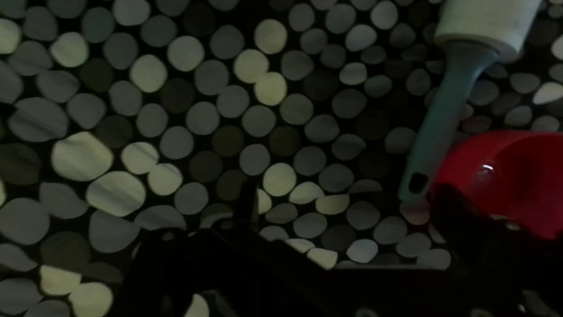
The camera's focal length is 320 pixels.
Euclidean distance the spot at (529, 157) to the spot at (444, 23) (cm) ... 12
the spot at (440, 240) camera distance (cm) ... 30
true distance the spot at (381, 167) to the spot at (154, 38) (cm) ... 23
